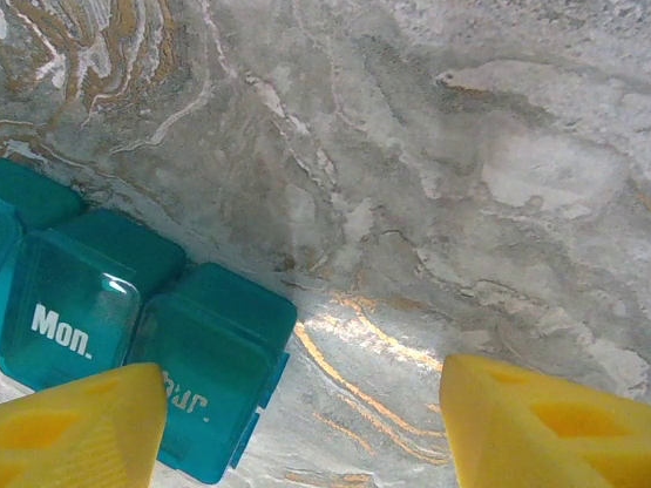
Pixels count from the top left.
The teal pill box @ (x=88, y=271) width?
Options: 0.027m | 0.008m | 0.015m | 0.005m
0.027m
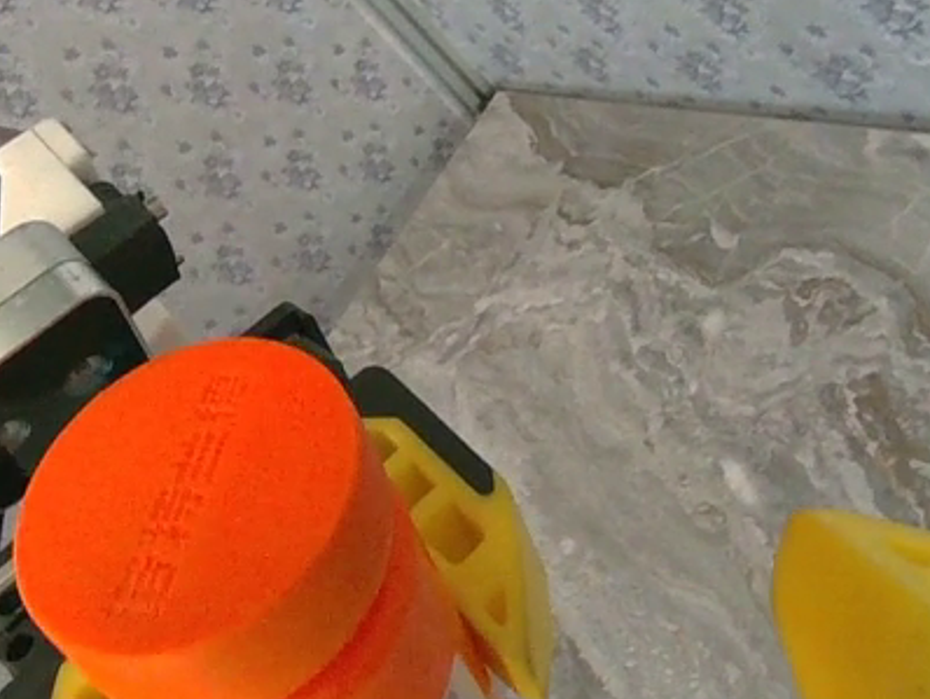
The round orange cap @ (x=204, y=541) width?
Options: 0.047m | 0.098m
0.047m
